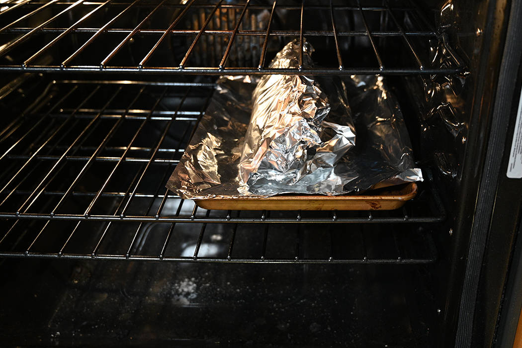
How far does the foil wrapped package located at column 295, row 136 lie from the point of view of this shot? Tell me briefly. Around 92.9 centimeters.
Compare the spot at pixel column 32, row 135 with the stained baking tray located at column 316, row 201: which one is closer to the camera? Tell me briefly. The stained baking tray located at column 316, row 201 is nearer.
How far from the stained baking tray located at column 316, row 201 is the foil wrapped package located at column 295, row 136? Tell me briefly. Around 8.4 centimeters.
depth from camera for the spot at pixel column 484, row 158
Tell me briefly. Roughly 80.2 centimeters.
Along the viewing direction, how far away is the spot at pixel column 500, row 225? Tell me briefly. Approximately 82.6 centimeters.
